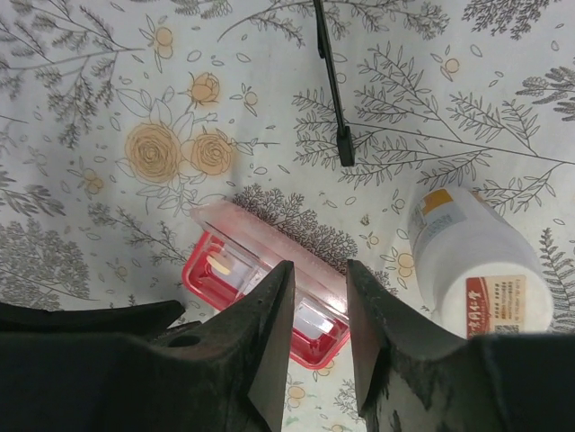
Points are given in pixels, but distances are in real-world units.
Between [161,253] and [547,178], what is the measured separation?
9.99 inches

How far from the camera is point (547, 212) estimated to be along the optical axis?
8.48 inches

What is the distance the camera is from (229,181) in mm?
256

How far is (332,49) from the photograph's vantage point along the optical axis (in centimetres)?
22.0

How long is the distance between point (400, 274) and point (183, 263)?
0.491 feet

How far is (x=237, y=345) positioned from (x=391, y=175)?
7.18 inches

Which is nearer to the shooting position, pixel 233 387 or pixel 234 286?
pixel 233 387

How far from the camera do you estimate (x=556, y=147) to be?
206 mm

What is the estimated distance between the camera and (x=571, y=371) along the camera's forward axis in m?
0.029

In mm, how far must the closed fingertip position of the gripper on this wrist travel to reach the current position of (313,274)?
104

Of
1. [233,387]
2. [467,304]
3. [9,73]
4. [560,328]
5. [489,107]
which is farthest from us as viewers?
[9,73]

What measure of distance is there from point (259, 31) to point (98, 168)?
14.3cm

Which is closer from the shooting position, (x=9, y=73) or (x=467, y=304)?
(x=467, y=304)

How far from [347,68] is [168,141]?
123 millimetres

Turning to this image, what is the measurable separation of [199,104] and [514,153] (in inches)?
7.51

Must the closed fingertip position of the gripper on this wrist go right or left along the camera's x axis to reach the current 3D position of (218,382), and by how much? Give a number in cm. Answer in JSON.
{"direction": "left", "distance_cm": 2.1}

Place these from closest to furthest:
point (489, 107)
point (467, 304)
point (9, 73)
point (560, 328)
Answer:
point (467, 304) → point (489, 107) → point (560, 328) → point (9, 73)

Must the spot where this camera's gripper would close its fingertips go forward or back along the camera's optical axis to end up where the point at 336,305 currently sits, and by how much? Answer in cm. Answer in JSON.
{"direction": "forward", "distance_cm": 10.5}

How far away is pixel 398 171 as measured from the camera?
230mm

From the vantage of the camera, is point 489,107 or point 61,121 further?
point 61,121

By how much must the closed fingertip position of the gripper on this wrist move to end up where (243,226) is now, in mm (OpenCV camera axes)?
(-40, -13, 104)

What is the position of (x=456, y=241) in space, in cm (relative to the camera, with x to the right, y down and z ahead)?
(6.7, 1.0, 14.9)

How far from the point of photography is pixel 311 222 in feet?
0.824

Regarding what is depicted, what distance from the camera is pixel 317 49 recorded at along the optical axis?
221 millimetres

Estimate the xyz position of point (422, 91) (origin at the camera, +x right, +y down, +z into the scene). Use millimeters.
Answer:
(77, -71, 215)

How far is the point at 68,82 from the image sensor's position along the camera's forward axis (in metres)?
0.264

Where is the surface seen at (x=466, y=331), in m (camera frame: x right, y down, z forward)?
(0.066, 0.043, 0.137)
